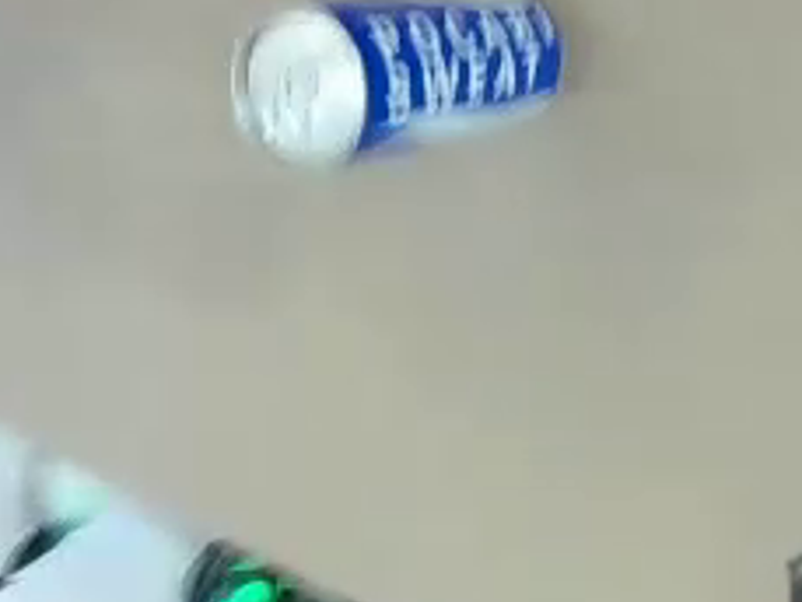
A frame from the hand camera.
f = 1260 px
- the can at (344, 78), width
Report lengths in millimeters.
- 46 millimeters
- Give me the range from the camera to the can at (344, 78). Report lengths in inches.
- 14.5 inches
